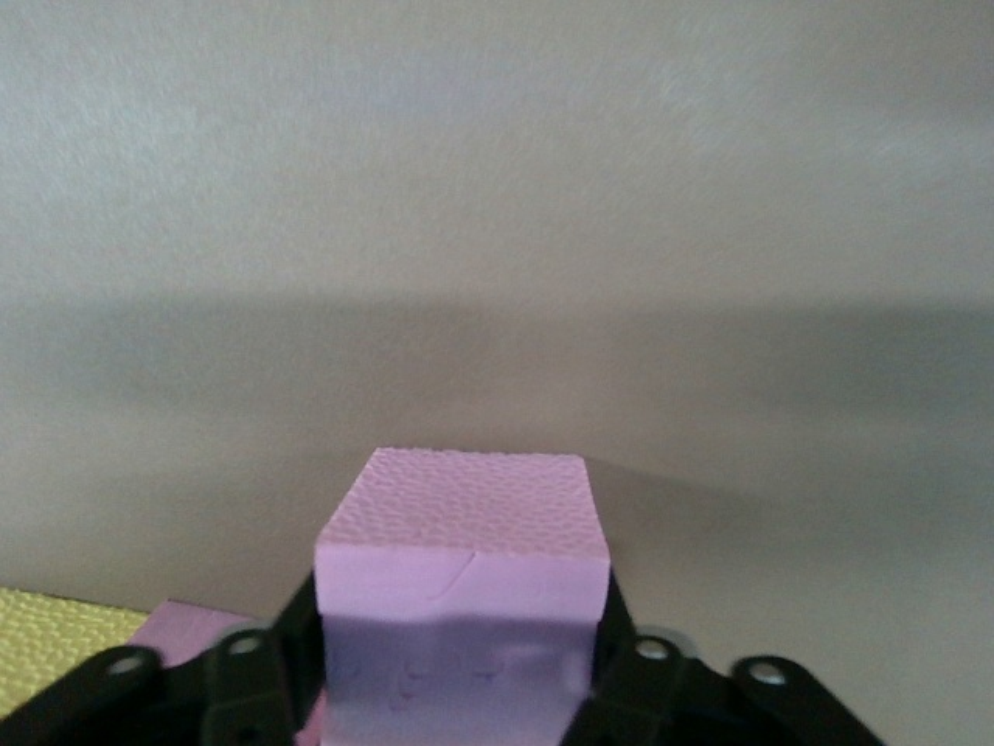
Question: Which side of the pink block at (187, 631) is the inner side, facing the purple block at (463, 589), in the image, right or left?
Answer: Right.

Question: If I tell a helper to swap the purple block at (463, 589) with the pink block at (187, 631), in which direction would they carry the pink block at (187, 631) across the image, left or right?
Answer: Right.

